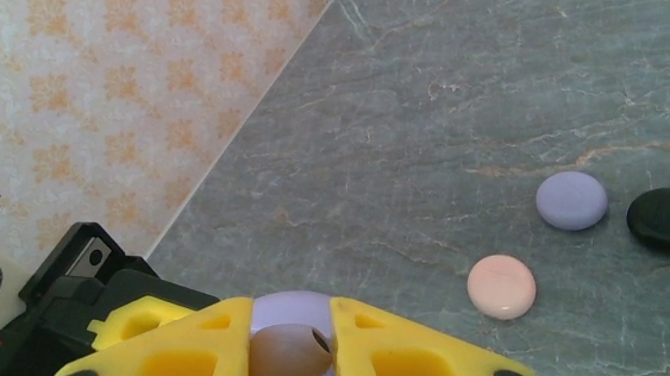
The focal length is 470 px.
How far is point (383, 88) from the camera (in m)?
0.59
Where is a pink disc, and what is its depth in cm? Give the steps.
Pixel: (499, 284)
Edges: (468, 287), (534, 287)
Size in the image = 534 - 468 = 66 px
True size ≈ 4.7 cm
Distance = focal length * true size / size in the image = 470 * 4.7 / 66 = 33.5 cm
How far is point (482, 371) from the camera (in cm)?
6.3
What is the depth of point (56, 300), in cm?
13.5
